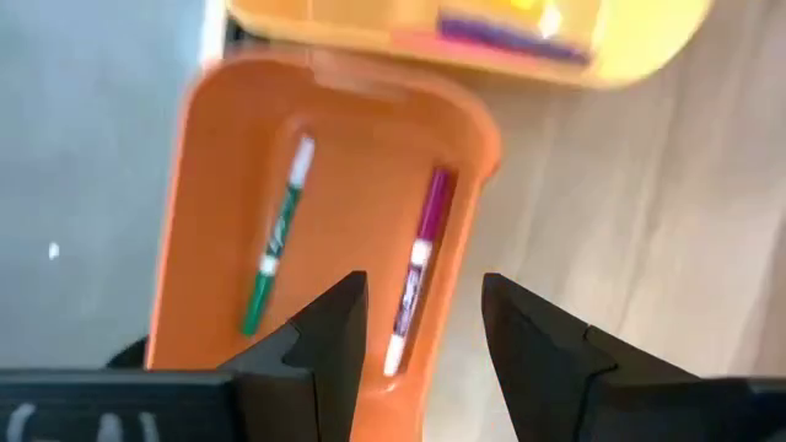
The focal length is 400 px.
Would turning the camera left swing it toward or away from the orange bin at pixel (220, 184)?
toward
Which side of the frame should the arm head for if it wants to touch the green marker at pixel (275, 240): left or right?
left
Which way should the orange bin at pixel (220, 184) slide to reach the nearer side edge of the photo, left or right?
left
